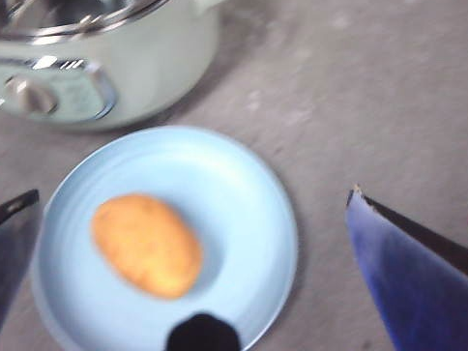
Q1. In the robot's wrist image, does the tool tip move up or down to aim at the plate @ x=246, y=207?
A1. down

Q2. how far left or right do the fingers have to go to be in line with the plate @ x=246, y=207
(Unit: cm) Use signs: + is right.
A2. 4.2

